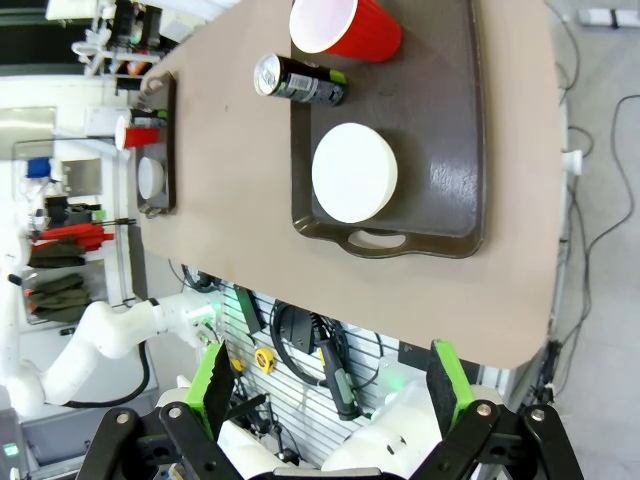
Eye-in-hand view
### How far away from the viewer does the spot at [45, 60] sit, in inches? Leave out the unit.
110

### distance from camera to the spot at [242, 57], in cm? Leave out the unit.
62

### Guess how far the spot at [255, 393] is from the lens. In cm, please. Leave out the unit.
102

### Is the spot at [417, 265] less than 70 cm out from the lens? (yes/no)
yes

